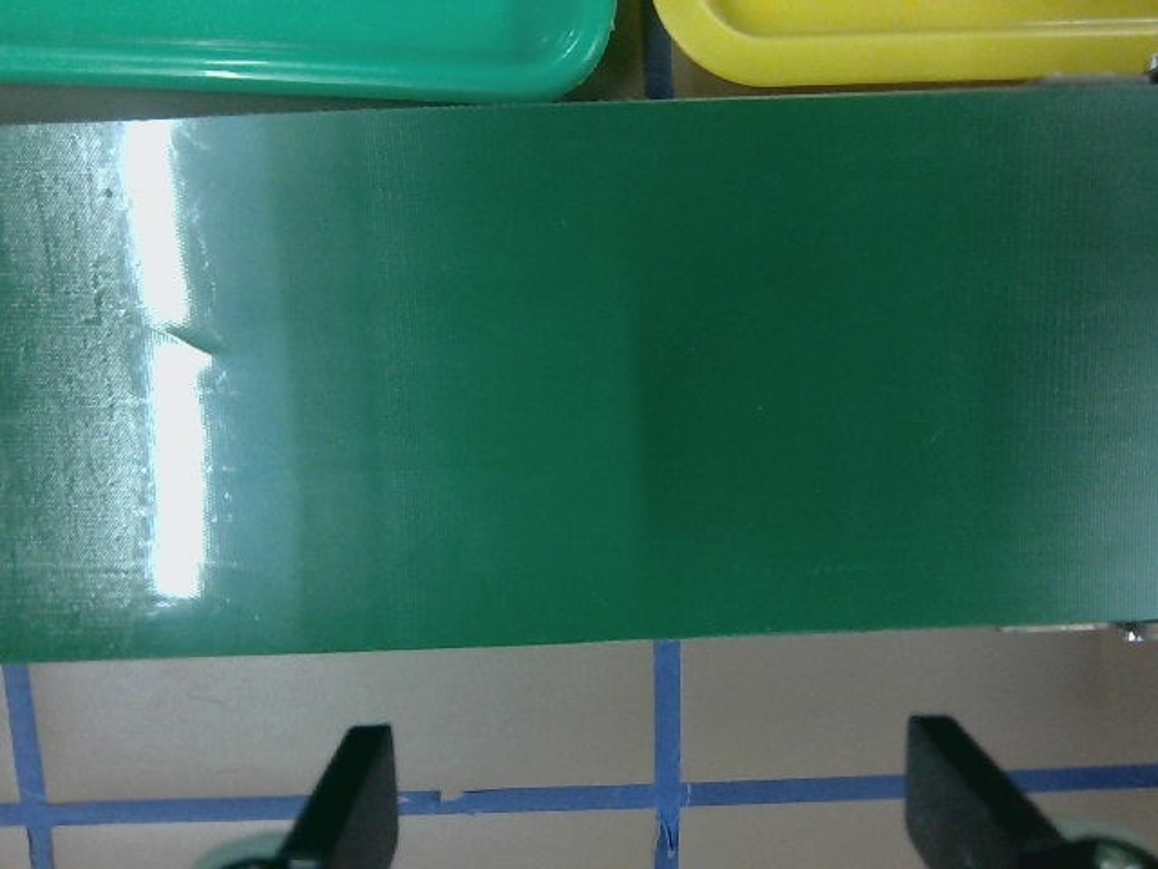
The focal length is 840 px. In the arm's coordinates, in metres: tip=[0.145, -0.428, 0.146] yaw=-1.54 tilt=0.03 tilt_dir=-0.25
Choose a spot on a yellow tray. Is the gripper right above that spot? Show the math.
Yellow tray: pixel (766, 44)
Spot straight below the gripper: (622, 611)
Offset right in the picture ≈ 0.048 m
Offset up in the picture ≈ 0.168 m
Picture right, in the arm's axes = (cos(yaw), sin(yaw)) = (cos(-1.54), sin(-1.54)) = (0.031, -1.000)
Picture up, in the arm's axes = (-sin(yaw), cos(yaw)) = (1.000, 0.031)
Move = offset right × picture right + offset up × picture up = 0.048 × (0.031, -1.000) + 0.168 × (1.000, 0.031) = (0.169, -0.043) m
Target = tip + move = (0.145, -0.428) + (0.169, -0.043) = (0.314, -0.471) m
Distance to move = √(0.169² + (-0.043)²) = 0.174 m
Lined up (within 0.02 m)? 0.174 ≥ 0.02, so no
